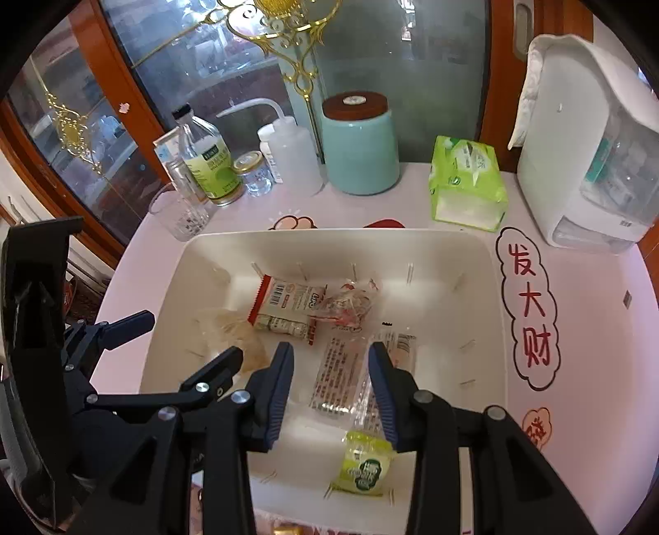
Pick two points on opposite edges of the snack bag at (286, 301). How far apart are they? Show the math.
Real span ≈ 6.0 cm
Edges: (280, 333), (291, 282)
Apparent span = √((291 - 280)² + (333 - 282)²) = 52 px
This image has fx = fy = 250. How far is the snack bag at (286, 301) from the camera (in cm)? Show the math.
Depth = focal length · real span / apparent span = 250 · 6.0 / 52 = 28.8 cm
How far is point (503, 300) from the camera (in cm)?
24.6
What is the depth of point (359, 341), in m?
0.217
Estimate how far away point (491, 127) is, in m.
0.295
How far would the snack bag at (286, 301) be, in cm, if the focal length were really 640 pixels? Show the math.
Depth = focal length · real span / apparent span = 640 · 6.0 / 52 = 73.8 cm
